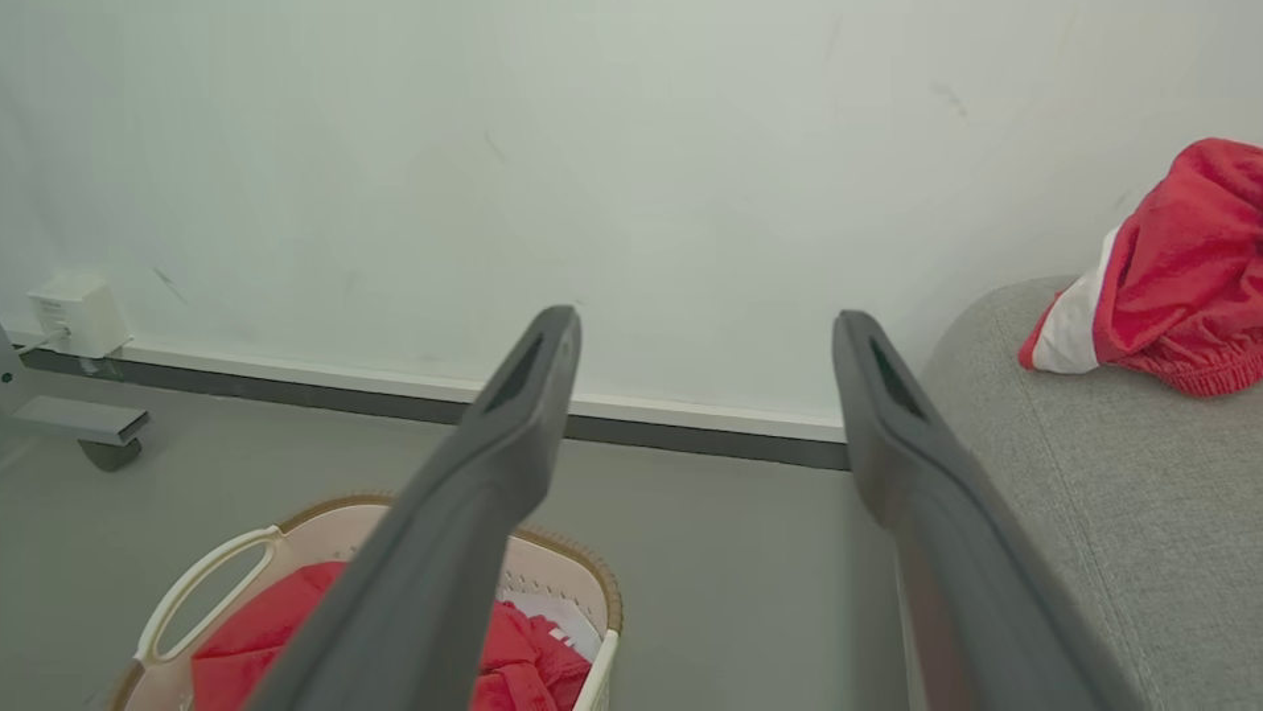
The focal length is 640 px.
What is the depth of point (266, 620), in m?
0.442
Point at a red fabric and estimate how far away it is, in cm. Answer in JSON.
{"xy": [531, 679], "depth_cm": 41.8}
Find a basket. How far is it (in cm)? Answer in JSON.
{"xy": [554, 567], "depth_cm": 49.6}
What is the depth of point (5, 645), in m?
0.544
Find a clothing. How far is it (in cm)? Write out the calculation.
Pixel: (1241, 272)
Opposite edges: (1175, 161), (1223, 394)
Size in pixels = sqrt((1223 - 1175)^2 + (394 - 161)^2) = 238 px
Actual size ≈ 12.4 cm
Distance = focal length * actual size / size in pixels = 640 * 12.4 / 238 = 33.3 cm
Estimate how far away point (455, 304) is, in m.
0.734
